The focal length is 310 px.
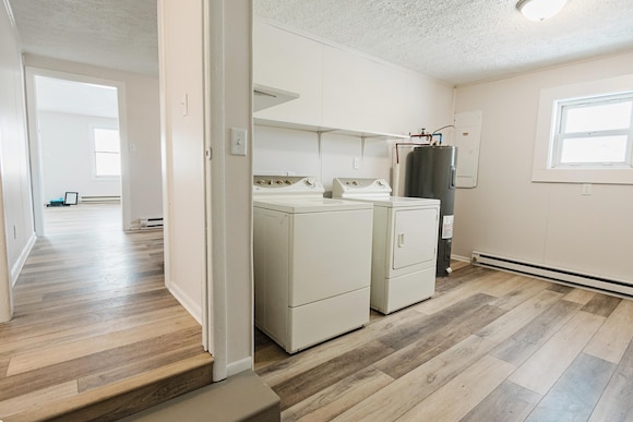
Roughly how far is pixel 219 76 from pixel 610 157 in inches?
148

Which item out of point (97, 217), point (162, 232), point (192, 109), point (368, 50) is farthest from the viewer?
point (97, 217)

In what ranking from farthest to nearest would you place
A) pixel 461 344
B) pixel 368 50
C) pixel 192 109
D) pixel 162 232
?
pixel 162 232 → pixel 368 50 → pixel 461 344 → pixel 192 109

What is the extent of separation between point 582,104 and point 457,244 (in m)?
2.06

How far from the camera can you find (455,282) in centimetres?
329

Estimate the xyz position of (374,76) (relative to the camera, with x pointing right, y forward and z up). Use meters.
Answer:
(0.62, 3.27, 1.42)

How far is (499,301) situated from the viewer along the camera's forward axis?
2.80 metres

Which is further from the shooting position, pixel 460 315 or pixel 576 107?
pixel 576 107

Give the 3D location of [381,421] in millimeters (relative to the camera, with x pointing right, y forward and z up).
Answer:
(298, 1428, -961)

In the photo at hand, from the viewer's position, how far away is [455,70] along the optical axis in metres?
3.49

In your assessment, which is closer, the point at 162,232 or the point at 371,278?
the point at 371,278

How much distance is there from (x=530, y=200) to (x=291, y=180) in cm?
278

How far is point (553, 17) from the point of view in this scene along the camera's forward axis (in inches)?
90.4

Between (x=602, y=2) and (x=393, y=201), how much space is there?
1.93 m

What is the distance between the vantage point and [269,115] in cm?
259

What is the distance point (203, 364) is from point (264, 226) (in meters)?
0.91

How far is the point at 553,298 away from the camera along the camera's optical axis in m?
2.89

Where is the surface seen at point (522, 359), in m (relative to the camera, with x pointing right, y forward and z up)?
(1.28, 1.92, -0.92)

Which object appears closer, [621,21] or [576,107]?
[621,21]

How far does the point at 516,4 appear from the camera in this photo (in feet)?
6.99

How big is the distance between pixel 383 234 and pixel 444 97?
255cm

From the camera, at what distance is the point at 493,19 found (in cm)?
233

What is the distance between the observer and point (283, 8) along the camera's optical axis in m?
2.30
